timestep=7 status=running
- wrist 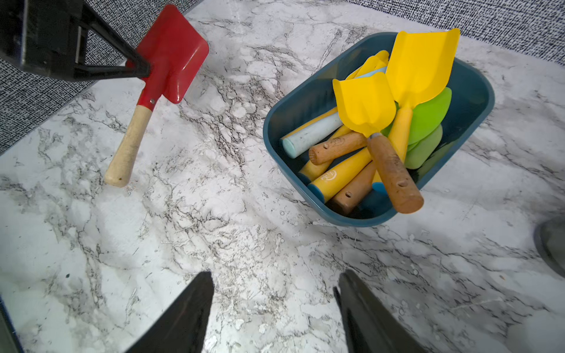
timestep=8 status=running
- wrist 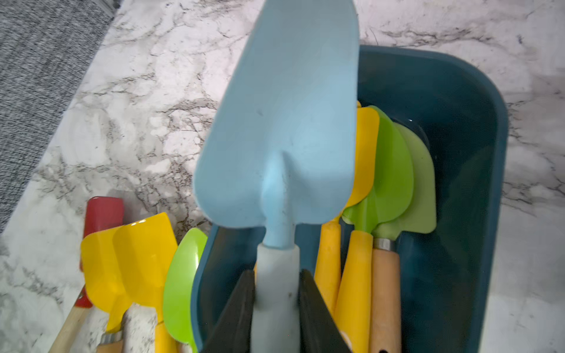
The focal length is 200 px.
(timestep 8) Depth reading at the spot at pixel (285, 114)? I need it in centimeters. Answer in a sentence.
The estimated depth of the spot at pixel (285, 114) from the camera is 8.1 centimeters.
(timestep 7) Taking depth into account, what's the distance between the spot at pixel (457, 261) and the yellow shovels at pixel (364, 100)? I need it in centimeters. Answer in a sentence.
The direct distance between the spot at pixel (457, 261) and the yellow shovels at pixel (364, 100) works out to 19.7 centimeters.
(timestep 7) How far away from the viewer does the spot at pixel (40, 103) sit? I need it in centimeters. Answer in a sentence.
From where the picture was taken, the spot at pixel (40, 103) is about 37.1 centimeters away.
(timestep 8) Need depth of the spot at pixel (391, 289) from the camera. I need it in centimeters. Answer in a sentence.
From where the picture was taken, the spot at pixel (391, 289) is about 14.5 centimeters away.
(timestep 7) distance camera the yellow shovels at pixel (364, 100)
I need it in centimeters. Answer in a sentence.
Looking through the camera, the yellow shovels at pixel (364, 100) are about 25.2 centimeters away.
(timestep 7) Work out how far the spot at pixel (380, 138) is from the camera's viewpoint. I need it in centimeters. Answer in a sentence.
Looking through the camera, the spot at pixel (380, 138) is about 20.5 centimeters away.
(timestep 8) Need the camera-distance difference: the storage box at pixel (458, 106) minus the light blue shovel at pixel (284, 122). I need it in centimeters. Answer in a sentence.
Along the optical axis, the storage box at pixel (458, 106) is offset behind the light blue shovel at pixel (284, 122) by 6.9 centimeters.
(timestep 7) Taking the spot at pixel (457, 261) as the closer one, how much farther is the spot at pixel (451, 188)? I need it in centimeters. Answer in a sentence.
Along the optical axis, the spot at pixel (451, 188) lies beyond the spot at pixel (457, 261) by 3.3 centimeters.
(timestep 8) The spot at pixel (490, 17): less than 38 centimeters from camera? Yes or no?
yes
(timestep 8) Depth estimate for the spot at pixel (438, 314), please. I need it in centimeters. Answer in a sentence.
The spot at pixel (438, 314) sits 12.9 centimeters from the camera.
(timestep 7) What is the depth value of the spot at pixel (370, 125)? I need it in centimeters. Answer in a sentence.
The estimated depth of the spot at pixel (370, 125) from the camera is 23.9 centimeters.
